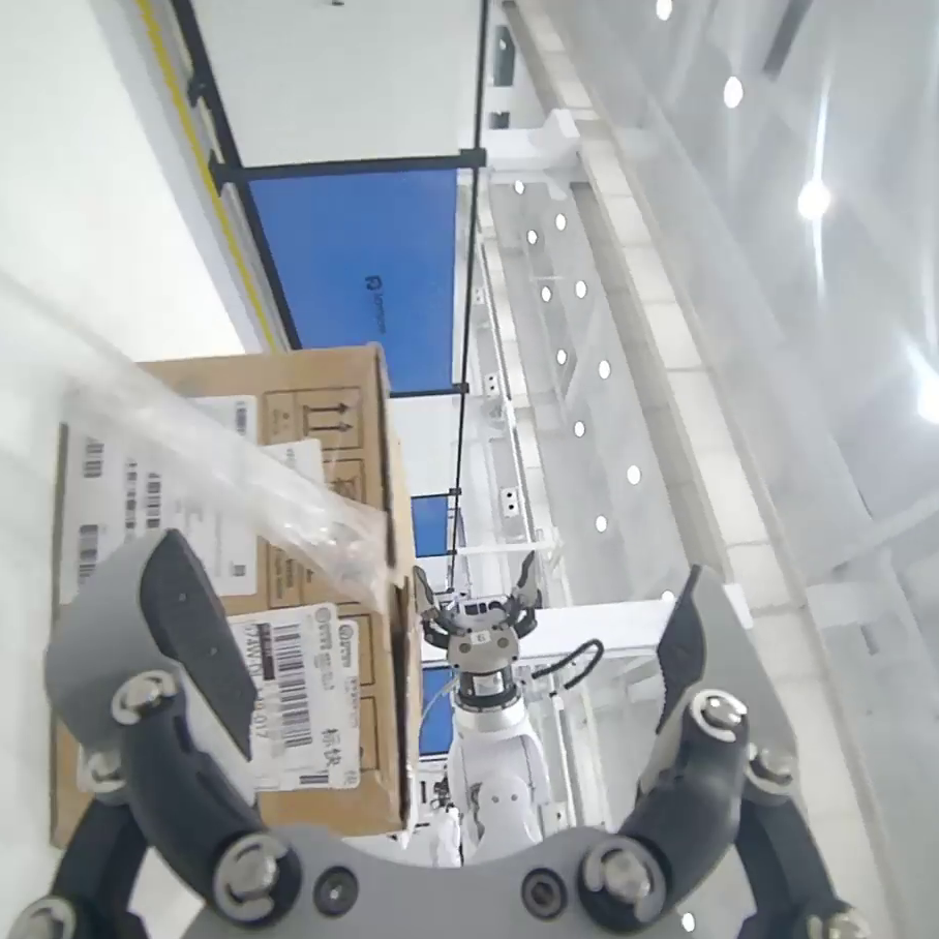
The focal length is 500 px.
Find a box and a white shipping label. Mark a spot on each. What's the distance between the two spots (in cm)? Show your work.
Box: at (324, 401), depth ≈ 25.1 cm
White shipping label: at (300, 656), depth ≈ 23.5 cm
Offset in the image plane ≈ 12.6 cm
Depth offset = 25.1 − 23.5 = 1.6 cm
Distance = √(offset in the image plane² + depth offset²) = √(12.6² + 1.6²) = 12.7 cm
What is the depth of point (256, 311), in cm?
262.5
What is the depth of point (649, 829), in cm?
6.5
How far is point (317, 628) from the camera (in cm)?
23.6
